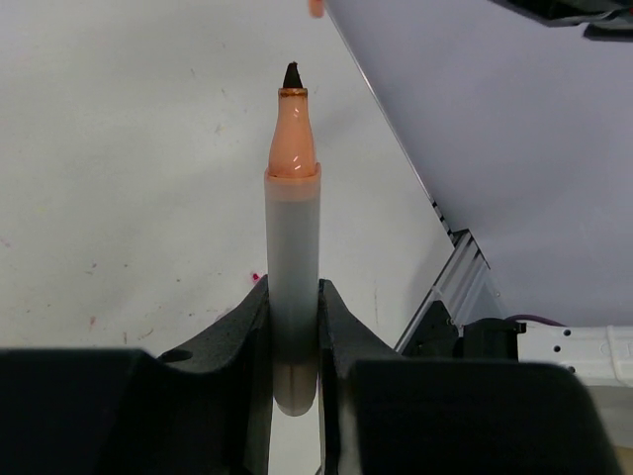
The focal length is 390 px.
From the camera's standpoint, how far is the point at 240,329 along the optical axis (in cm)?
9.3

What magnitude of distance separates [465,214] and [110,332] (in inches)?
23.55

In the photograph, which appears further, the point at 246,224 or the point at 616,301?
the point at 616,301

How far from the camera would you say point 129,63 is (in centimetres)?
35.1

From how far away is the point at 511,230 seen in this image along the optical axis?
0.66m

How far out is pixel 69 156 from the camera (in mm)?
301

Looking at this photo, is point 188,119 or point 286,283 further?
point 188,119

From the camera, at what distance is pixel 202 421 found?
0.127ft

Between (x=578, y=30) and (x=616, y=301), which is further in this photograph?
(x=616, y=301)

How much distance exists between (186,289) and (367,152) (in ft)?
1.11

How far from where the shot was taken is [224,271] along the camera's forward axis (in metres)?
0.37

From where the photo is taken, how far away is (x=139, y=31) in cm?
36.5

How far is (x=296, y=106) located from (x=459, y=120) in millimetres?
595

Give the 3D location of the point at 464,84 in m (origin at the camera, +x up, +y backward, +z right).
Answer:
(0.236, -0.583, 0.227)

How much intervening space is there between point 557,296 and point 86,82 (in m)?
0.75

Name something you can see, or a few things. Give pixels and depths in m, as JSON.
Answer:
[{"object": "orange pen", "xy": [293, 219], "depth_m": 0.096}]

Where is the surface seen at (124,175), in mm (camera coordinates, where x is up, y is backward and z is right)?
(55, -326, -162)

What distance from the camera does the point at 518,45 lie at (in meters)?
0.52
